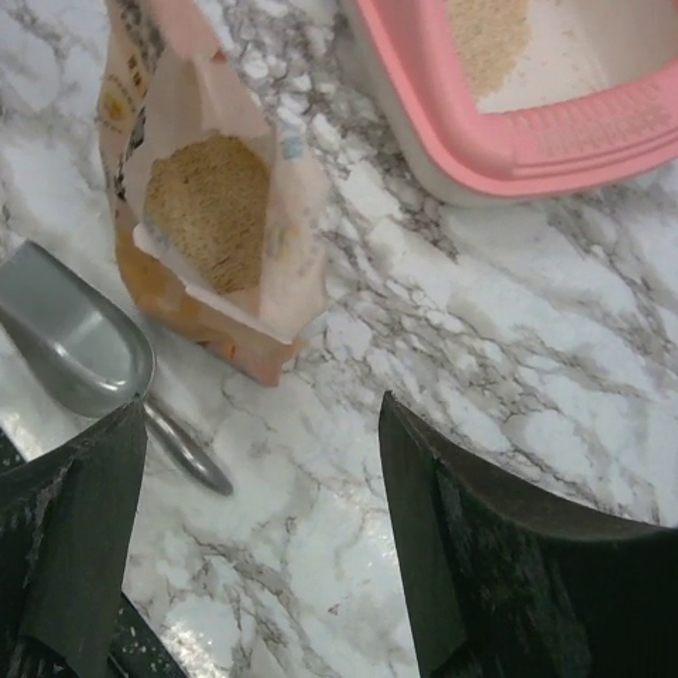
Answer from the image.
- Along the approach axis, how far is the metal scoop near (88, 353) ahead of the jaws?
- 19.4 centimeters
- How far ahead of your fingertips is the paper bag near (173, 92), counting only the way the gripper faces?
- 14.8 centimeters
- does the gripper's pointing line pass within 1.9 centimeters of the paper bag near (173, 92)
- no
- In which lateral direction, left or right, does the metal scoop near (88, 353) sit relative to the gripper?
- left
